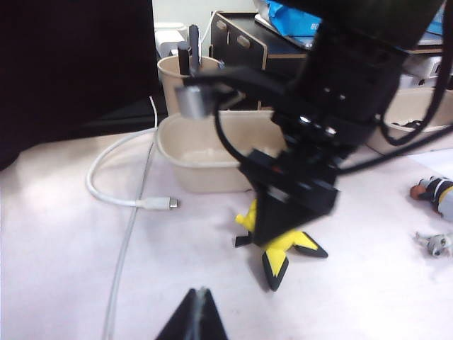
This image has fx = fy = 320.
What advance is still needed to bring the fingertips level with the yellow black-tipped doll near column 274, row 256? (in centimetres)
Looks like 12.2 cm.
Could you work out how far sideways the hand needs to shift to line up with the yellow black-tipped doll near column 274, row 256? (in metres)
For the yellow black-tipped doll near column 274, row 256: 0.040 m to the right.
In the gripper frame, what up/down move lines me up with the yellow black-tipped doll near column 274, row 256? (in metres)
The up/down offset of the yellow black-tipped doll near column 274, row 256 from the tool axis, in the tool frame, is 0.100 m down.
